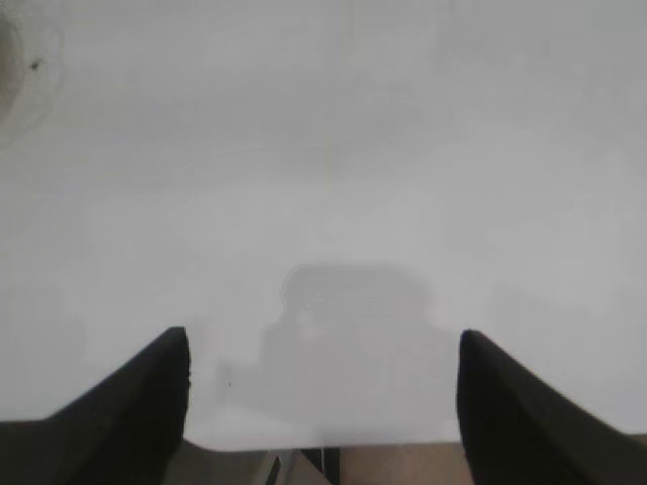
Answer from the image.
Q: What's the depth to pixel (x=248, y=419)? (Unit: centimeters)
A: 31.7
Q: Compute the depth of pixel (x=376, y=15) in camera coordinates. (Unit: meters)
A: 0.349
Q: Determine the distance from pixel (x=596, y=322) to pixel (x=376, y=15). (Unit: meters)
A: 0.236
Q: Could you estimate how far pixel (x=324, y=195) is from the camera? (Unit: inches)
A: 13.1
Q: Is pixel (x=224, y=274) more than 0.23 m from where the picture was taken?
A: yes
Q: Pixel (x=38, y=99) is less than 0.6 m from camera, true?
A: yes
